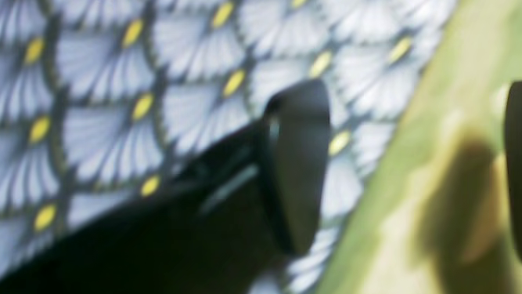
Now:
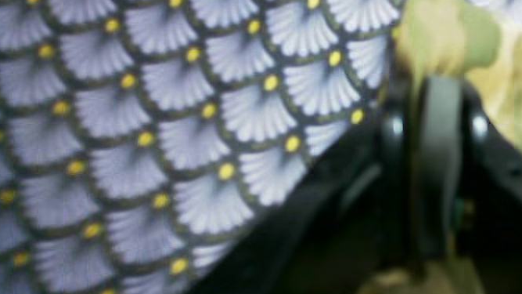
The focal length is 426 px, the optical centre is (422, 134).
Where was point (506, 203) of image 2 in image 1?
on the gripper
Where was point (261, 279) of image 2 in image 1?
on the gripper
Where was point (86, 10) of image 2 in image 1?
out of view
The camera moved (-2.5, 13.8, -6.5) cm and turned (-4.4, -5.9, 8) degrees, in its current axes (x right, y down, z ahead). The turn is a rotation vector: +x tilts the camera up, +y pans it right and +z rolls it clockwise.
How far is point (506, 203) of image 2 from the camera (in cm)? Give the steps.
Match in image 1: it moves with the camera, so can't triangulate
Depth ≈ 8.2 cm
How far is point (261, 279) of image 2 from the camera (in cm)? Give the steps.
Match in image 1: it moves with the camera, so can't triangulate
Depth ≈ 6.0 cm
